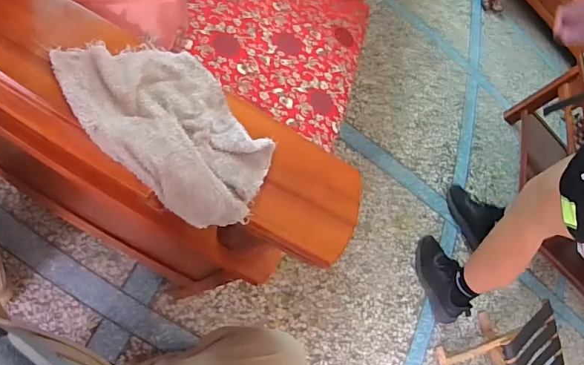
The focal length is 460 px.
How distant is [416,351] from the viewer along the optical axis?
1.20m

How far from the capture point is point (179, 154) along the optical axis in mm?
413

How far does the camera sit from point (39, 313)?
81.4 cm

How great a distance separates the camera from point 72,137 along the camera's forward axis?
21.31 inches

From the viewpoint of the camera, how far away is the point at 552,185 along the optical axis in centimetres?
86.2

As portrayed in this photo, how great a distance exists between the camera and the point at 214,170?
0.43 metres

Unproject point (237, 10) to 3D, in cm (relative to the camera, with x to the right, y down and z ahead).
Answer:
(-9.2, -30.9, 78.0)

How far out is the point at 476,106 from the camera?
172.9 centimetres

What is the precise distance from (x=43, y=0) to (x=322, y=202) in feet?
1.24

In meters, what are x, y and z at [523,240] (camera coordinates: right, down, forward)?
(0.548, 0.141, 0.967)

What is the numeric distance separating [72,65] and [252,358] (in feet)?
1.41

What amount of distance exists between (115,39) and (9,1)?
12.5 centimetres

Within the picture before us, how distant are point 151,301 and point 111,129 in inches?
25.54

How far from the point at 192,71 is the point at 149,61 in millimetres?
47

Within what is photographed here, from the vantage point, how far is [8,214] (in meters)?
0.84

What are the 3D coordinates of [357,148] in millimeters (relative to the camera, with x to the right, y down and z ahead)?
(201, -100, 1382)

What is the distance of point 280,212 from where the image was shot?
460mm
